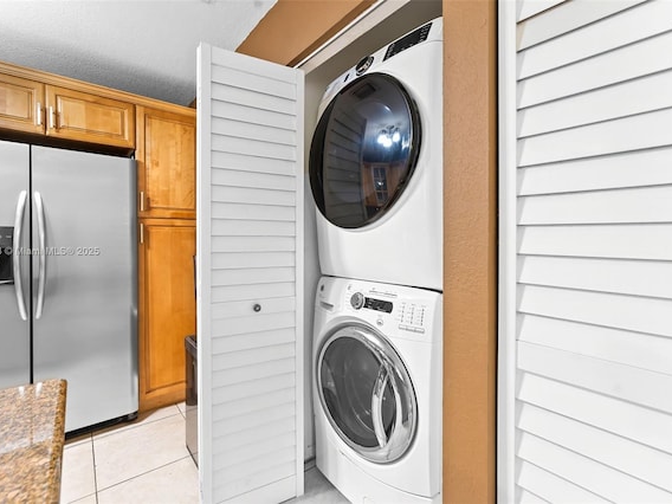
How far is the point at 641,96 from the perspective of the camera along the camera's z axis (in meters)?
0.64

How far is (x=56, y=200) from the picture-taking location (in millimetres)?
1956

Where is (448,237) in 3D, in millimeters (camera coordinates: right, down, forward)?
(313, -41, 946)

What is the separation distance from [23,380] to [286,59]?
2293 mm

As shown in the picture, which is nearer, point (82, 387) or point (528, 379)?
point (528, 379)

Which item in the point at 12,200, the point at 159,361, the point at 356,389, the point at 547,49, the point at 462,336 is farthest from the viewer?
the point at 159,361

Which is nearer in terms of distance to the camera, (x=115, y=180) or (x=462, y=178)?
(x=462, y=178)

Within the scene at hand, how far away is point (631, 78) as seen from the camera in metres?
0.65

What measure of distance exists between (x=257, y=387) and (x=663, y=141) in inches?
58.1

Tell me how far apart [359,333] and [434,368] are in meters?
0.34

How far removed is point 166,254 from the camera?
244 centimetres

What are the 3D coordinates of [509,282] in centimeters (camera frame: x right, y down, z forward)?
(42, 7, 83)

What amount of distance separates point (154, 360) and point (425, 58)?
8.10 ft

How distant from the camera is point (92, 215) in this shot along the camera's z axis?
6.81 ft

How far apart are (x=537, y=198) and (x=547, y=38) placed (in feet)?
1.14

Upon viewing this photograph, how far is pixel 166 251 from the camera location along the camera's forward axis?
2437mm

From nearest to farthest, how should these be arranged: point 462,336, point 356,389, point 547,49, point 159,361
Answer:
1. point 547,49
2. point 462,336
3. point 356,389
4. point 159,361

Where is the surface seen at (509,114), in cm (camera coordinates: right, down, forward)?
(42, -33, 82)

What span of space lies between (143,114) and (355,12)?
1.79 meters

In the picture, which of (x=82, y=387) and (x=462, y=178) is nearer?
(x=462, y=178)

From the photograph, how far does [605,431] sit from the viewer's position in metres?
0.69

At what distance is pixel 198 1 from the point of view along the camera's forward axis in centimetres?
170

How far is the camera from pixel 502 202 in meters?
0.84
